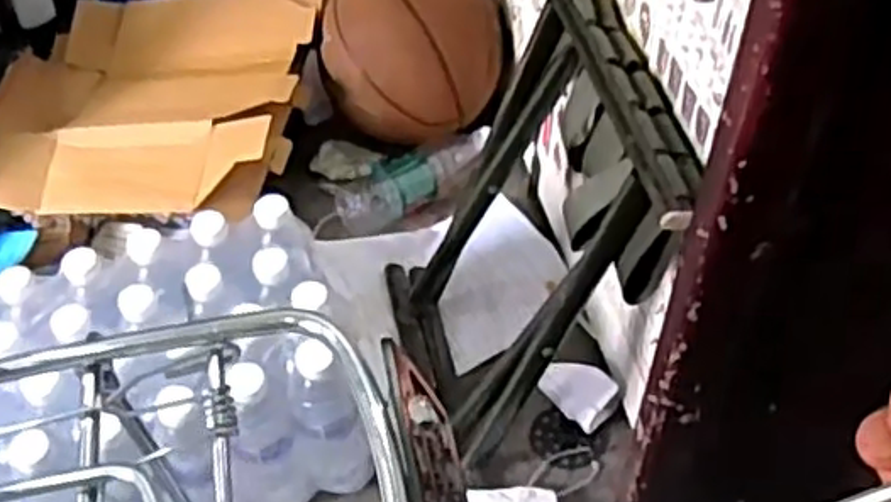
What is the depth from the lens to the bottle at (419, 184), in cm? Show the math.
Edges: (334, 213), (481, 151)
Physical size across the view ≈ 19.8 cm
Size in the image = √((481 - 334)² + (213 - 151)²) = 160 px
Focal length ≈ 1000 px
Depth = focal length × physical size / size in the image = 1000 × 19.8 / 160 = 123.8 cm
